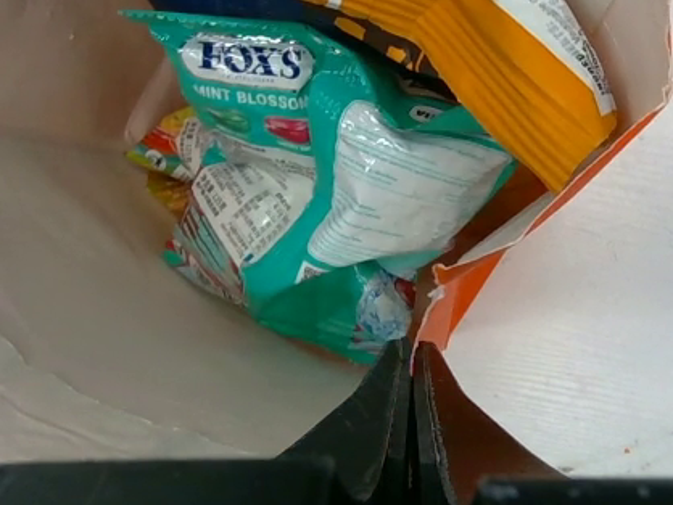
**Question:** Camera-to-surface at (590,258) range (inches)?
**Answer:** About 14.1 inches.

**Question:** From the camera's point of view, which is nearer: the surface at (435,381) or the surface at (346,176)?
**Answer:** Going with the surface at (435,381).

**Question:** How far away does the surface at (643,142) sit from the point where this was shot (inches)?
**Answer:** Its depth is about 13.9 inches.

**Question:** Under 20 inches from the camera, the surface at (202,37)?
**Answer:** yes

